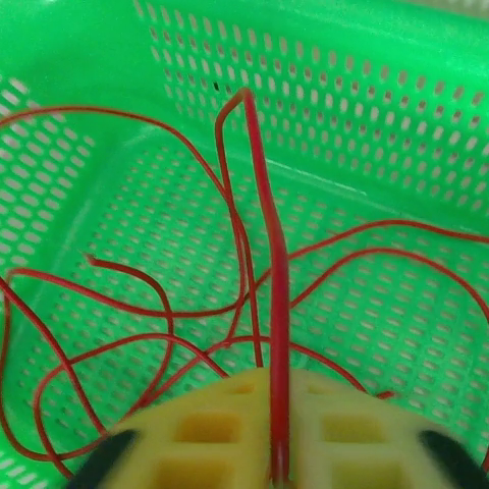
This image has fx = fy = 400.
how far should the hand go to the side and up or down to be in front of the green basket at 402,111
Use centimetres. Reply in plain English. Go 5.2 cm to the right and 4.6 cm up.
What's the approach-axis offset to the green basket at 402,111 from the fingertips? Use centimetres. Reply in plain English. 11.0 cm.
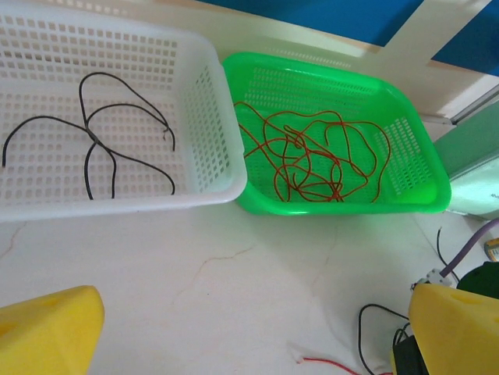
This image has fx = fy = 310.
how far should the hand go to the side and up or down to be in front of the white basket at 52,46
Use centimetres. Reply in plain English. Go 25.4 cm to the left and 6.6 cm up.
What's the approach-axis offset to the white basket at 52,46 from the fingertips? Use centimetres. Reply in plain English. 35.2 cm.
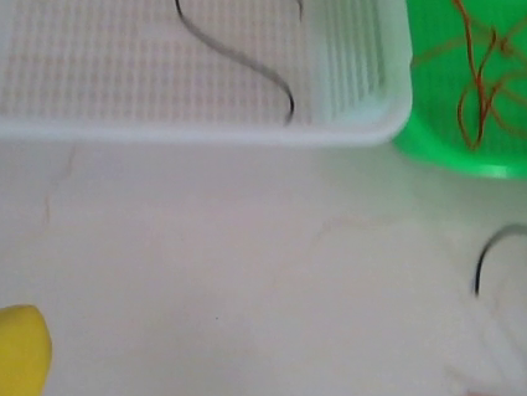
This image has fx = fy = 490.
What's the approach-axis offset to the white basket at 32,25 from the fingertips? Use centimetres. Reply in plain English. 34.1 cm.
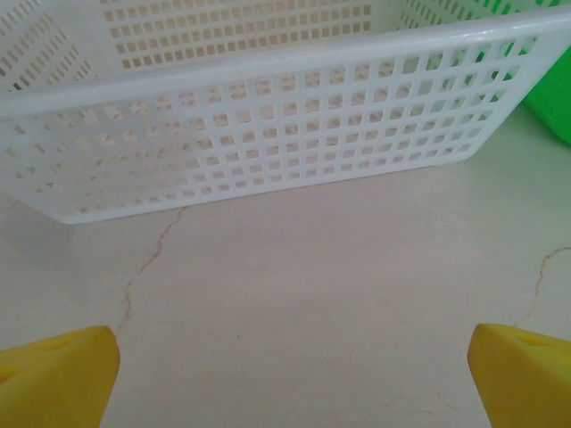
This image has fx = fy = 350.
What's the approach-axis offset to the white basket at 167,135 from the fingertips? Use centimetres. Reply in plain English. 8.4 cm.
